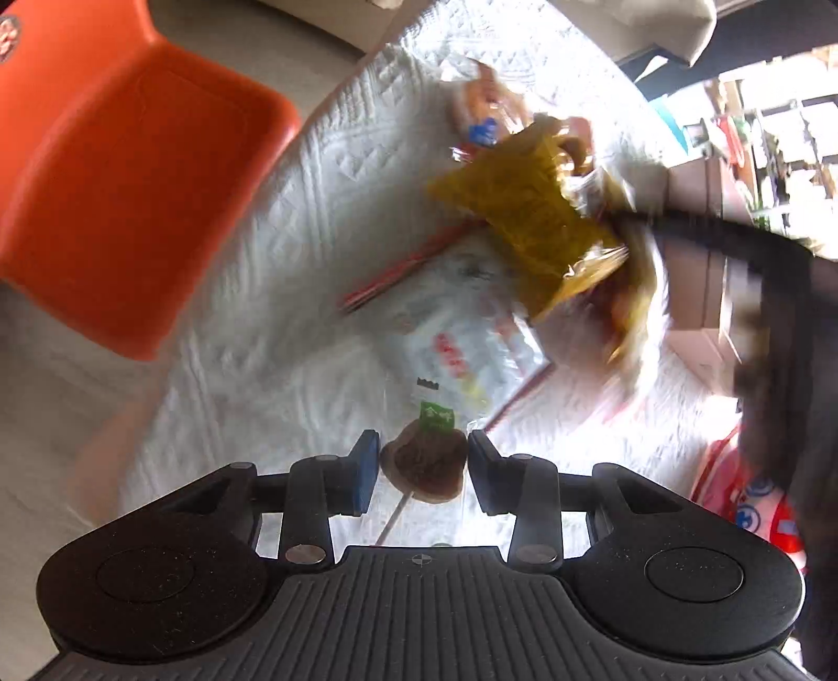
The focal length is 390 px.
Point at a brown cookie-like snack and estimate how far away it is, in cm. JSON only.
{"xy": [426, 467], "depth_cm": 14.0}
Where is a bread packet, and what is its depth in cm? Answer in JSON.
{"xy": [484, 107], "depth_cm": 19.2}
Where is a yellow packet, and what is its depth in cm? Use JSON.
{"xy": [529, 220], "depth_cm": 18.3}
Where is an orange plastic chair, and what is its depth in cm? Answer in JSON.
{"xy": [121, 183], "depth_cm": 28.9}
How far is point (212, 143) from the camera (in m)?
0.331
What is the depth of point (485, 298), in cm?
19.3
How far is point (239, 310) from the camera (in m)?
0.162
